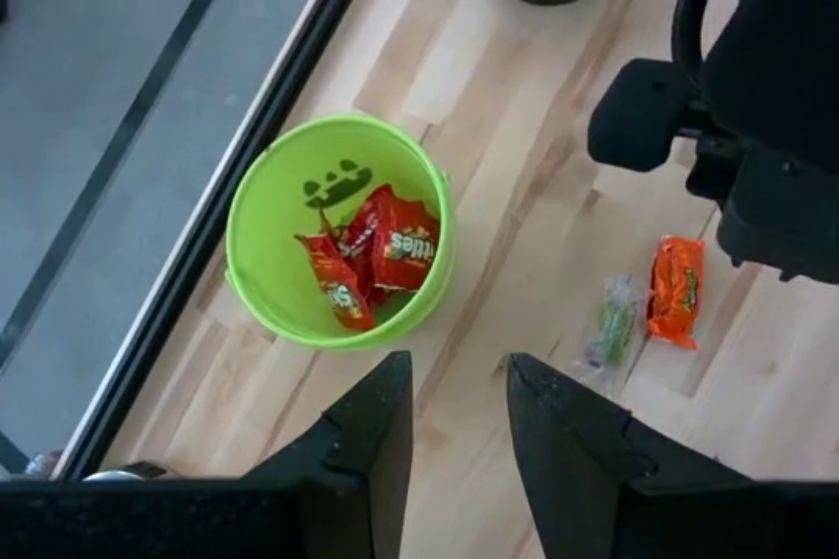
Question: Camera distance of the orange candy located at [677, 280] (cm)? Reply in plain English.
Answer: Along the camera's viewing axis, the orange candy located at [677, 280] is 35.0 centimeters out.

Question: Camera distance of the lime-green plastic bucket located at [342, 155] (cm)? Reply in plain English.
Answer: Along the camera's viewing axis, the lime-green plastic bucket located at [342, 155] is 36.3 centimeters out.

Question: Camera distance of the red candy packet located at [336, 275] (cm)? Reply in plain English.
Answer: Along the camera's viewing axis, the red candy packet located at [336, 275] is 34.5 centimeters out.

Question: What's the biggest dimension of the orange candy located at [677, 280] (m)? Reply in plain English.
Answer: The longest side of the orange candy located at [677, 280] is approximately 0.072 meters.

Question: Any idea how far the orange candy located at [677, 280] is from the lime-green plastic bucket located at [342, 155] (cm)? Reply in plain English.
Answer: The 3D distance between the orange candy located at [677, 280] and the lime-green plastic bucket located at [342, 155] comes to 25.1 centimeters.

